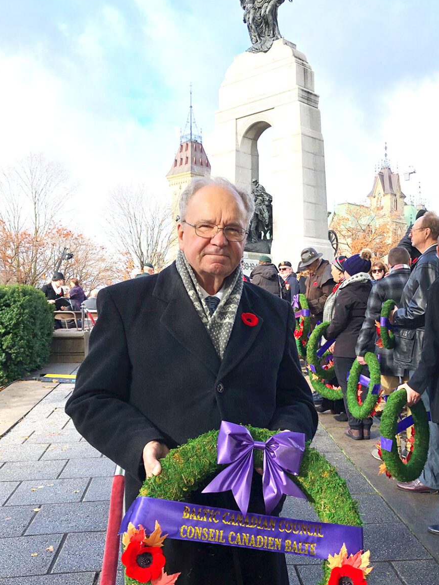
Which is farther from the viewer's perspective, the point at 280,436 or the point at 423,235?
the point at 423,235

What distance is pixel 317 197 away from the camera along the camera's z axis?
19244mm

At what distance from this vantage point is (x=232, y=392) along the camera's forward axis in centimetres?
198

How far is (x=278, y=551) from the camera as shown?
1.79 m

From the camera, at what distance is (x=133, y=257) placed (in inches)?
1436

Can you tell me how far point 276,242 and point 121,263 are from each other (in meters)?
24.0

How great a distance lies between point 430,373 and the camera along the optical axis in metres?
4.05

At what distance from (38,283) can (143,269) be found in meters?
22.3

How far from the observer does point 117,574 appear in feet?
11.4

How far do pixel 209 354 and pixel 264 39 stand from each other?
822 inches

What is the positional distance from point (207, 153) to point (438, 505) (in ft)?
65.1

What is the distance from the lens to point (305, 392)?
2.30 meters

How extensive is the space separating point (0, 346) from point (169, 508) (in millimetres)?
8704

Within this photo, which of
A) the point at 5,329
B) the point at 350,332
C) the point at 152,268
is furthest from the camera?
the point at 152,268

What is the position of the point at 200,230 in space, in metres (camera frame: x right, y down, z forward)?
(-0.07, -0.23, 2.08)

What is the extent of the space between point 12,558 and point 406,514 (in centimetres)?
288

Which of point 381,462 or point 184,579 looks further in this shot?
point 381,462

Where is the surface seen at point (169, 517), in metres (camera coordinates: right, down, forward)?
(-0.15, 0.67, 1.66)

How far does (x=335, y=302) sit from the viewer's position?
6936 millimetres

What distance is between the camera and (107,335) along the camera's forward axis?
2048 mm

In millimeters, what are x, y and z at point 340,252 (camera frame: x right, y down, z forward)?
(7987, -2642, 37100)

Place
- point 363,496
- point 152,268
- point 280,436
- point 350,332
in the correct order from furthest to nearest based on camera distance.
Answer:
point 152,268
point 350,332
point 363,496
point 280,436

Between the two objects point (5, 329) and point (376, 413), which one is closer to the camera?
point (376, 413)
